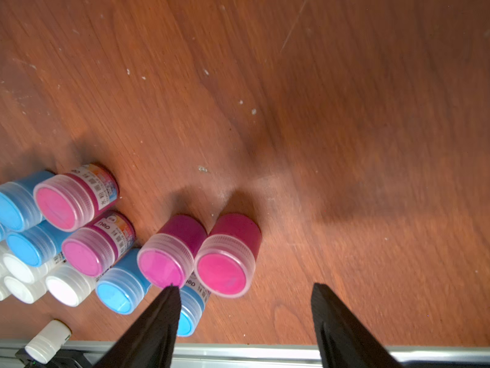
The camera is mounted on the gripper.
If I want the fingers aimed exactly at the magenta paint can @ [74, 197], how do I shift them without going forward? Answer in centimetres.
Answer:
10.6 centimeters left, 2.4 centimeters up
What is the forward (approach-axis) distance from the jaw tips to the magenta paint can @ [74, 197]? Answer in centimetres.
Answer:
4.4 centimeters
